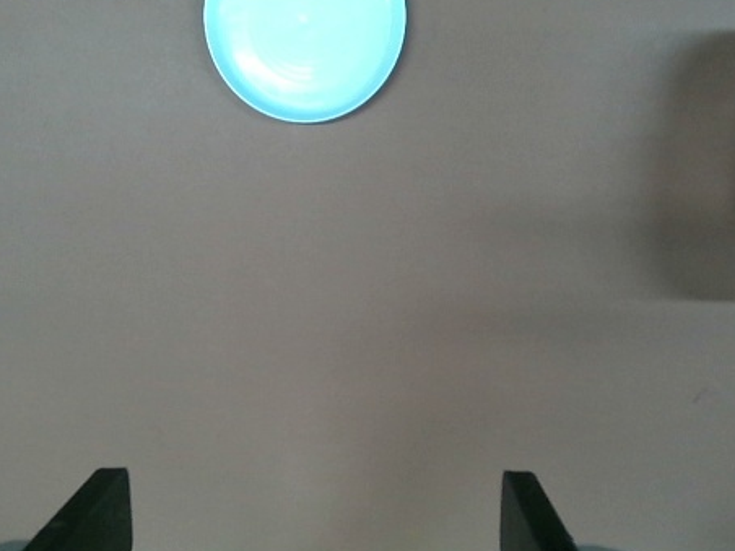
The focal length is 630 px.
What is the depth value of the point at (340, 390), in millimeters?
Roughly 668 mm.
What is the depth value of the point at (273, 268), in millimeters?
Roughly 640 mm.
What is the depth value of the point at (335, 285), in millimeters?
Roughly 642 mm.
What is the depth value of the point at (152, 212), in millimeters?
Roughly 630 mm.
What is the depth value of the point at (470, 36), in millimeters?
Roughly 587 mm.
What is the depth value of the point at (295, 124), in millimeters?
Roughly 608 mm.
